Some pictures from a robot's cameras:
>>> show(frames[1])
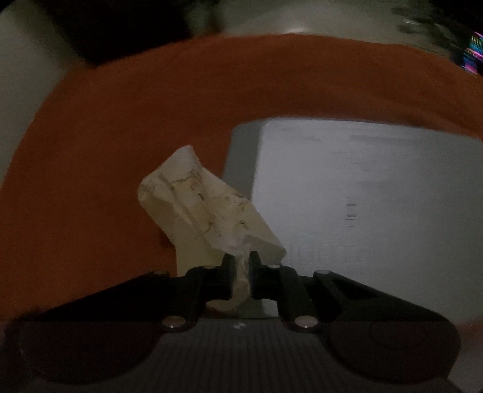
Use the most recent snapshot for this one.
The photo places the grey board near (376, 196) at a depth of 21.2cm.
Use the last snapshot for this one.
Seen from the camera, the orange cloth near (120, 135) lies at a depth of 35.8cm.
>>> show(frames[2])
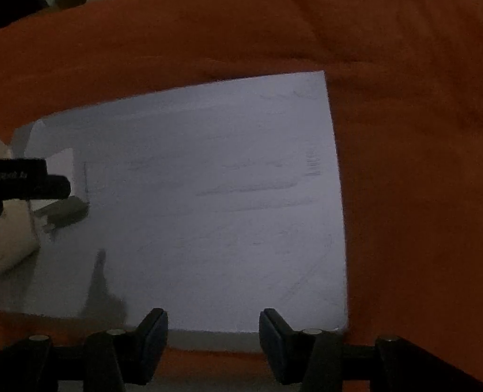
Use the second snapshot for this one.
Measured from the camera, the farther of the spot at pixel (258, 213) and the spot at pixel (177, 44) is the spot at pixel (177, 44).
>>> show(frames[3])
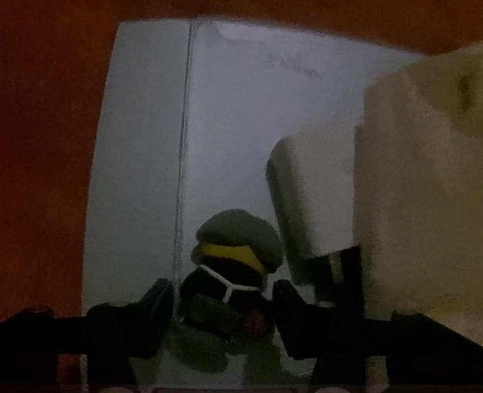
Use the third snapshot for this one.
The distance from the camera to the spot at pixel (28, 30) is 18.7cm.
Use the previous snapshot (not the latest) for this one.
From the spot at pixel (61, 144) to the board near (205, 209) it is 20.3cm.
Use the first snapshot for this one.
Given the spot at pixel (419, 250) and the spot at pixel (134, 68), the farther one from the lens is the spot at pixel (134, 68).
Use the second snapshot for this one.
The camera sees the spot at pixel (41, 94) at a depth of 42.8cm.
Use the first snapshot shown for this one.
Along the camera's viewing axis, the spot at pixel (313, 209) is 22.9cm out.
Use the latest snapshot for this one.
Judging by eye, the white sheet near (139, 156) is 17.8cm from the camera.
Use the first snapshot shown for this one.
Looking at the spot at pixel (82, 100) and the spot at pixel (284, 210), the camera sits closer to the spot at pixel (284, 210).
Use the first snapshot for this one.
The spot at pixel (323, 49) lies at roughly 31.1cm from the camera.
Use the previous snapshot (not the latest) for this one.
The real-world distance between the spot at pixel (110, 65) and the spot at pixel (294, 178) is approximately 29.6cm.
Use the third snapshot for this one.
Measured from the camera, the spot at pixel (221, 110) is 19.1cm away.
